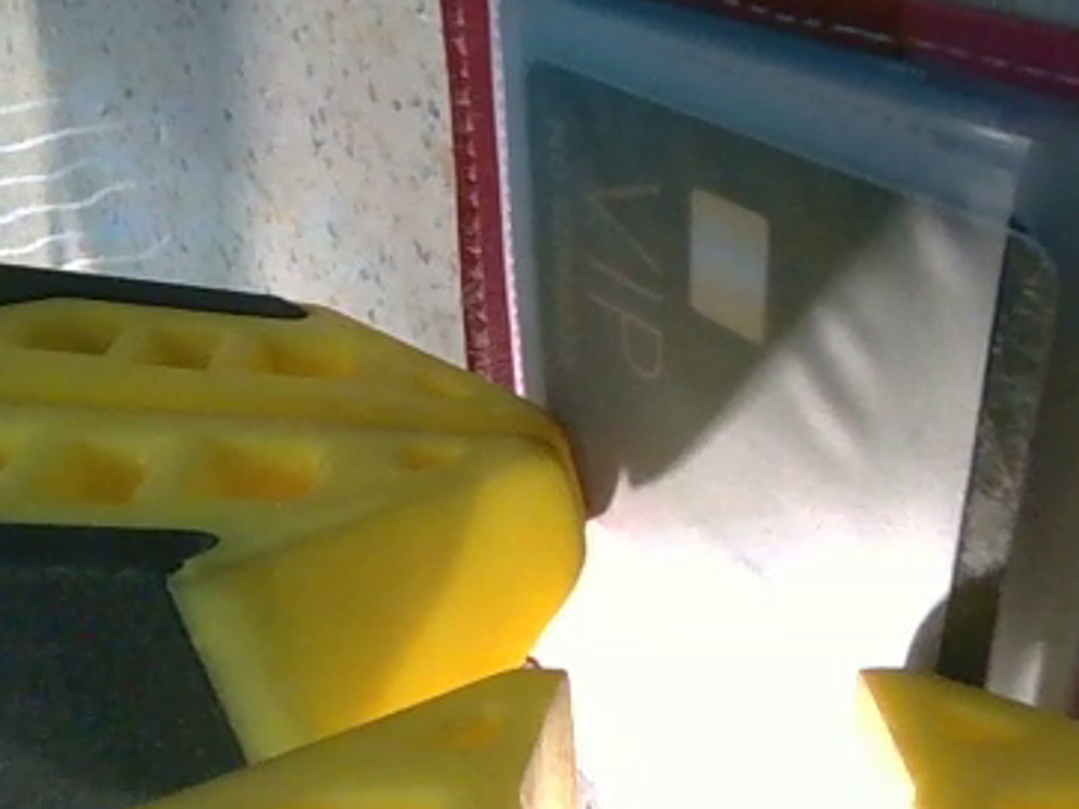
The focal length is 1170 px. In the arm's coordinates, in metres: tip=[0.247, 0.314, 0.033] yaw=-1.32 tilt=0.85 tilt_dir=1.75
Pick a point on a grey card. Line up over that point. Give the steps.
Grey card: pixel (750, 373)
Going straight down, the gripper lands at: (818, 656)
Offset right in the image: about -0.006 m
Offset up in the image: about 0.025 m
Image right, in the arm's axes = (cos(yaw), sin(yaw)) = (cos(-1.32), sin(-1.32)) = (0.248, -0.969)
Image up, in the arm's axes = (-sin(yaw), cos(yaw)) = (0.969, 0.248)
Move = offset right * image right + offset up * image up = -0.006 * (0.248, -0.969) + 0.025 * (0.969, 0.248) = (0.023, 0.012) m
Goal = tip + move = (0.247, 0.314) + (0.023, 0.012) = (0.270, 0.326) m
Distance to move = sqrt(0.023^2 + 0.012^2) = 0.026 m
Lined up before moving (within 0.02 m)? 0.026 >= 0.02, so no
